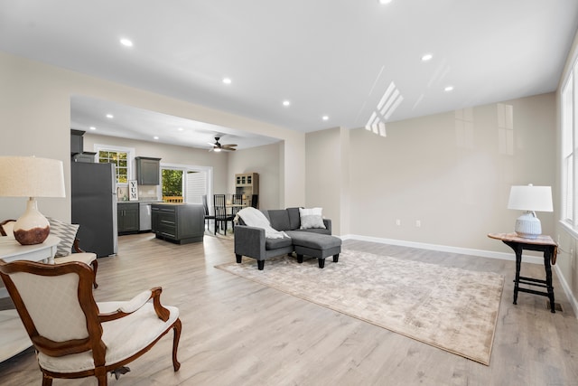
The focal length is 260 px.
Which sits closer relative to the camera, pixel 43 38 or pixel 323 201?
pixel 43 38

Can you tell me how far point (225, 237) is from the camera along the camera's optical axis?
6.89 metres

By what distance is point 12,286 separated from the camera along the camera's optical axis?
122cm

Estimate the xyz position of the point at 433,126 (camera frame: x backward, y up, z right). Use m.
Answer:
(-5.45, 1.39, 3.01)

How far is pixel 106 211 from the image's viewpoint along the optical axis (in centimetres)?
467

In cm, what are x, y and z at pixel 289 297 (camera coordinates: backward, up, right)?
(-293, -118, 1)

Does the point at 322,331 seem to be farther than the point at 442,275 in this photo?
No

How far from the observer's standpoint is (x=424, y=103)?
189 inches

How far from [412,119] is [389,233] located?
102 inches

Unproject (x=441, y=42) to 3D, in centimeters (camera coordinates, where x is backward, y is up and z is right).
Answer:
(-290, 166, 169)

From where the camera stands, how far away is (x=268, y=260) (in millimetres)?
4477

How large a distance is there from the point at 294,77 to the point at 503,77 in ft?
9.78

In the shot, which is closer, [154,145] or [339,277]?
[339,277]

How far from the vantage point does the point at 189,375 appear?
1.68 metres

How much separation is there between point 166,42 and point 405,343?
12.4 ft

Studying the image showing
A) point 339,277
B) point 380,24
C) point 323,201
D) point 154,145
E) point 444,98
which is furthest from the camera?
point 154,145

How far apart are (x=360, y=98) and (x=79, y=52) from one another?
4058mm

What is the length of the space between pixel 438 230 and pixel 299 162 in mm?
3647

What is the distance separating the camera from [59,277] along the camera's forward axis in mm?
1146

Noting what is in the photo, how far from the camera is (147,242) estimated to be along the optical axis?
6145 millimetres

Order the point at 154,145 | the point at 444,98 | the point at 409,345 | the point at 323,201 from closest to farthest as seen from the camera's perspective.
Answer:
the point at 409,345
the point at 444,98
the point at 323,201
the point at 154,145

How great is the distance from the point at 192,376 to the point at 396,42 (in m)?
3.58

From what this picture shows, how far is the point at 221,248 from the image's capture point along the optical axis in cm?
555
